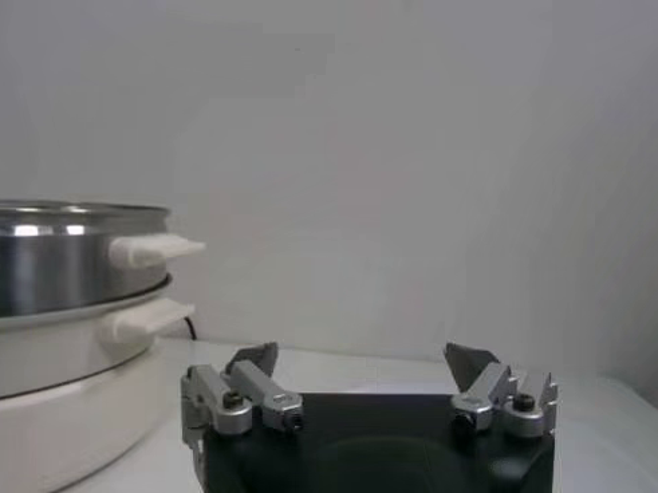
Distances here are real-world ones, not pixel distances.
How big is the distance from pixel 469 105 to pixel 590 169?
19.1cm

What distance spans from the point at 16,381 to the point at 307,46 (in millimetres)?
549

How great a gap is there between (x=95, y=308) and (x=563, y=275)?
1.949 ft

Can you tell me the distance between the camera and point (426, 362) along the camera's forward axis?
2.159ft

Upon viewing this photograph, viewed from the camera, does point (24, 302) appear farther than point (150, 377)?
No

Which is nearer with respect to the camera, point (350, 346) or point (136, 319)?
point (136, 319)

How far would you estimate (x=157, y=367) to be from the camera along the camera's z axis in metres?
0.433

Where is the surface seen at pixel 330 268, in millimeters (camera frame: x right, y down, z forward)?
(3, 34, 685)

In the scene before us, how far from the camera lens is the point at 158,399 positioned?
0.440m

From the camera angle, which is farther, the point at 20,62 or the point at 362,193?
the point at 20,62

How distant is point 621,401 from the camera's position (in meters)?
0.542

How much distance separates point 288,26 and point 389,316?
18.02 inches

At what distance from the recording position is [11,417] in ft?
1.014

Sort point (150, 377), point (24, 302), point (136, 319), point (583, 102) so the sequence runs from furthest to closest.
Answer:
point (583, 102) > point (150, 377) > point (136, 319) > point (24, 302)

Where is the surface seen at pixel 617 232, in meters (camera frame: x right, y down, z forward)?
(0.409, -0.020, 0.614)

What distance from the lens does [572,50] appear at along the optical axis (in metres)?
0.595

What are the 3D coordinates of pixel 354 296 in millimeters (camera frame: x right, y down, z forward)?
(40, 77, 684)

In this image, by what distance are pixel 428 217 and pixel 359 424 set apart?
53.3 cm

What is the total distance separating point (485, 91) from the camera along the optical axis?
2.031 ft

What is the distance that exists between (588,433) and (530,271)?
0.799 feet

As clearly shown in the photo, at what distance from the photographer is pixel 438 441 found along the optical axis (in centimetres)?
13.6

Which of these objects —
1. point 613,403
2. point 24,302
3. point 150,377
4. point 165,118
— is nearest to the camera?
point 24,302

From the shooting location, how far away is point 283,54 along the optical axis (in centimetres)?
66.2
